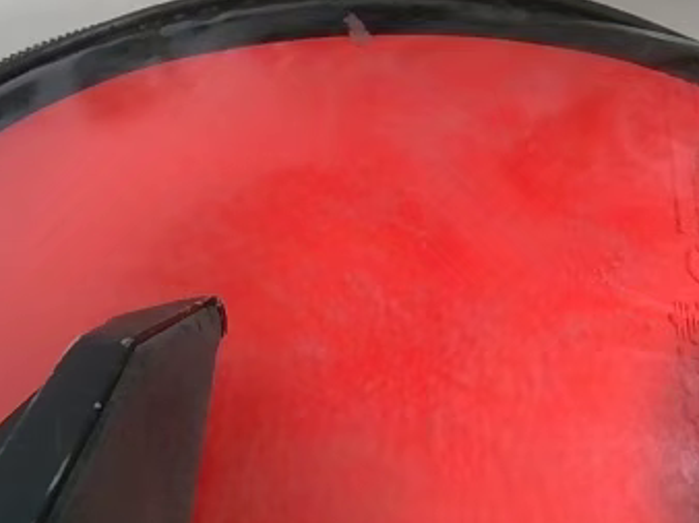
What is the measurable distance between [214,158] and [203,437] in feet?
0.185

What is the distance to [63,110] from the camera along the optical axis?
6.33 inches

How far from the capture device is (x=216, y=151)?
148mm

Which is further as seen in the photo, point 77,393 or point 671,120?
point 671,120

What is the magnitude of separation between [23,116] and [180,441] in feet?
0.311

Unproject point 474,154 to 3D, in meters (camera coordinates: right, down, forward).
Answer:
(0.022, -0.018, 0.138)

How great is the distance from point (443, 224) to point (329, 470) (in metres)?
0.044

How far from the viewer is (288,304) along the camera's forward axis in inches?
4.76

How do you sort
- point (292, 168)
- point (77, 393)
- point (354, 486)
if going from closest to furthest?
point (77, 393) → point (354, 486) → point (292, 168)

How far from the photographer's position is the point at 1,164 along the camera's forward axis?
15.2 cm

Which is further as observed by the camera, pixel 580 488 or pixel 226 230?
pixel 226 230

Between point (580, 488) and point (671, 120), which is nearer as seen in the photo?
point (580, 488)

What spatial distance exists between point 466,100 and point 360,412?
66mm

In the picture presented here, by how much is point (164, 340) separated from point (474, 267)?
0.170ft

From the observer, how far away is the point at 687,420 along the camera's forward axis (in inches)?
3.91

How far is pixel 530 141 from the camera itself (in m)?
0.137

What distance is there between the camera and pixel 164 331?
0.288 ft

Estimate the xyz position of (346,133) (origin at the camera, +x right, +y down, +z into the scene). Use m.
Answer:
(0.000, -0.023, 0.147)

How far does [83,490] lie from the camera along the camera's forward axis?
0.214 feet

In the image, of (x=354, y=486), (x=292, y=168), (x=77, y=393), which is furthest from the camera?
(x=292, y=168)

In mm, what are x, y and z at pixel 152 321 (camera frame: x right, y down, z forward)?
(-21, 6, 90)

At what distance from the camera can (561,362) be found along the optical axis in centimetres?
10.8
